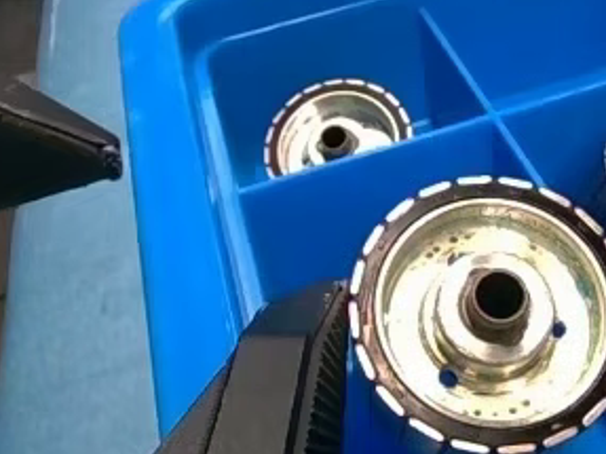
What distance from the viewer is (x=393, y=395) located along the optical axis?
10.9 cm

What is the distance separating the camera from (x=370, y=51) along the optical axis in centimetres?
20.5

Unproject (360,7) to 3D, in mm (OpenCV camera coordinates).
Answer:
(14, -52, 198)

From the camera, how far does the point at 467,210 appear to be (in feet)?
0.385

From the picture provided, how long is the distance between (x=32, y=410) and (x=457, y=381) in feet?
0.391

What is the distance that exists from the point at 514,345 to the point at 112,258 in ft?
0.451

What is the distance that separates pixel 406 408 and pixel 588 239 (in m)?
0.034

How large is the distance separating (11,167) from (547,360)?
79 millimetres

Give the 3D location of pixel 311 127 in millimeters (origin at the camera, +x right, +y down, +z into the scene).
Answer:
(2, -22, 188)

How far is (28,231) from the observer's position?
238 mm

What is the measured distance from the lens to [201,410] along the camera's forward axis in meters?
0.075

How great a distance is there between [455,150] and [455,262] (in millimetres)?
60

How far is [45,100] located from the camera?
0.124m

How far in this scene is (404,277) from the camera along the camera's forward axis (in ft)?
0.379

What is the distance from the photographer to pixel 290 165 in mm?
186

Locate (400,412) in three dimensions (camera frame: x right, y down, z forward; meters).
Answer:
(0.013, 0.024, 0.110)

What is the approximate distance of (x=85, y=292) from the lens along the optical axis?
219 mm
